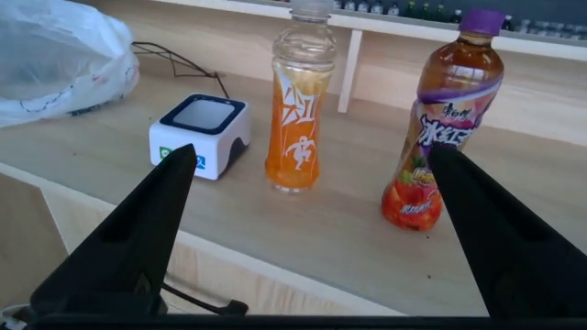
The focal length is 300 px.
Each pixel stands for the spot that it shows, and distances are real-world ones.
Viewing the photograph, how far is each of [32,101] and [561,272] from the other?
0.620m

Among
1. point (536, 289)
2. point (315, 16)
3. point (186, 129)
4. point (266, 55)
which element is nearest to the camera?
point (536, 289)

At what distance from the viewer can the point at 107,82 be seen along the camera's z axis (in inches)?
19.96

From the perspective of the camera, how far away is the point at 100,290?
0.198ft

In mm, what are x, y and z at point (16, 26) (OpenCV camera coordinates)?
(-498, -253, 539)

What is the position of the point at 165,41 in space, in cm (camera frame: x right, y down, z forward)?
(-33.5, -32.8, 78.5)

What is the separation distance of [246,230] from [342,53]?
0.466 meters

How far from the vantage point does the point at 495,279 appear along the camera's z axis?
3.19 inches

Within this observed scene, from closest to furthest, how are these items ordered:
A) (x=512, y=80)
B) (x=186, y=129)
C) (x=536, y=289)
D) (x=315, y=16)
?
(x=536, y=289) → (x=315, y=16) → (x=186, y=129) → (x=512, y=80)

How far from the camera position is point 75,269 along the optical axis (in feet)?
0.211

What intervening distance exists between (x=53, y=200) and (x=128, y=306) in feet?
1.310

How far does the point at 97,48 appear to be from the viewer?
0.588m

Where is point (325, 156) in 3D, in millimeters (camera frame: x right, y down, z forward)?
(48, -14, 445)

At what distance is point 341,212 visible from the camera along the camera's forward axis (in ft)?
1.137

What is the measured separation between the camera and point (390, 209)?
322 millimetres

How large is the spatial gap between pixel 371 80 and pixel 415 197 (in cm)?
40.2

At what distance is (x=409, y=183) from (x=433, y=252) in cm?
7.9

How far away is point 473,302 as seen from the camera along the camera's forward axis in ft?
0.857

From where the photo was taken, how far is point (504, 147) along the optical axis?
0.517 meters

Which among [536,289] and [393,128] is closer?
[536,289]

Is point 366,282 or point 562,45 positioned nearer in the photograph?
point 366,282

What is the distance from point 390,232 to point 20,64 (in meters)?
0.729

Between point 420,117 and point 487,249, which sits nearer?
point 487,249
